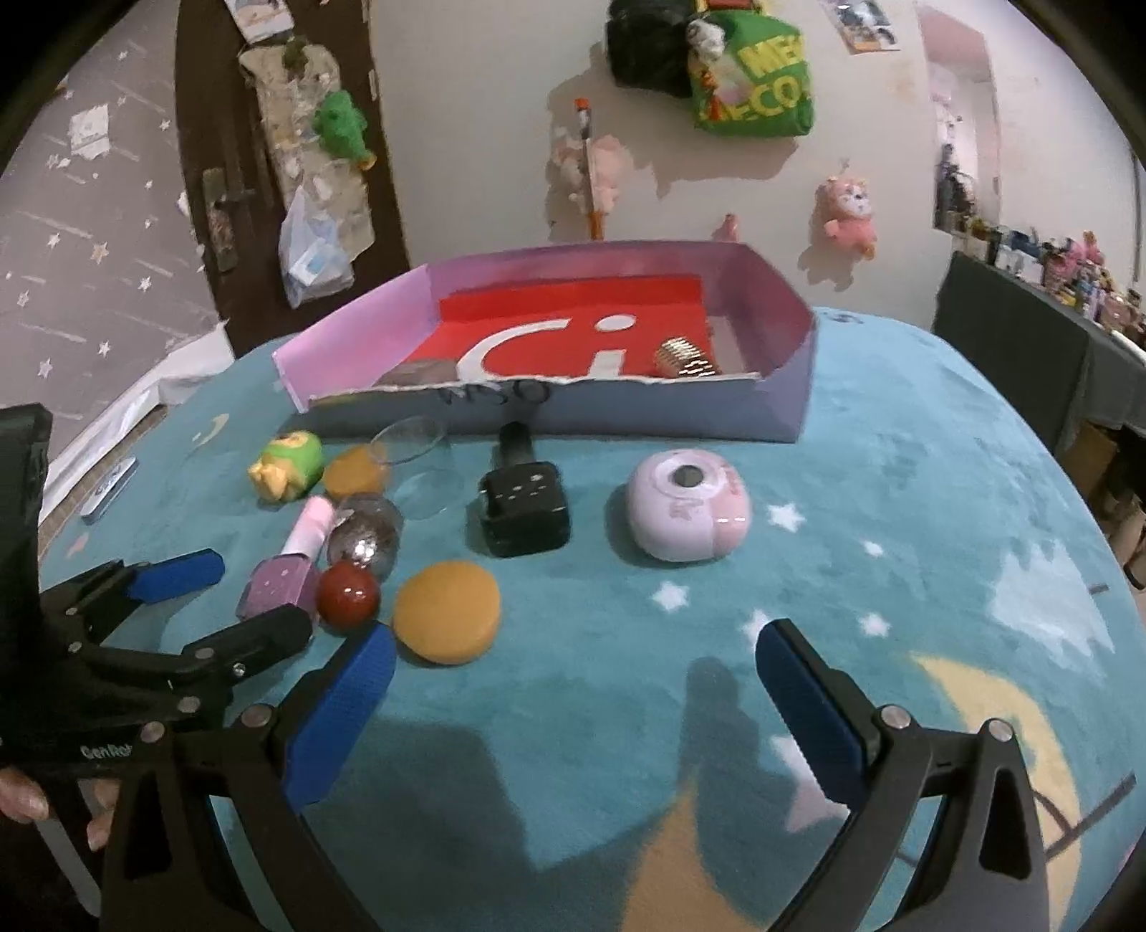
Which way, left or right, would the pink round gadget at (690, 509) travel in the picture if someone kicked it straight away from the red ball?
Right
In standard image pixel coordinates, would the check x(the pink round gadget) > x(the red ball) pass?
Yes
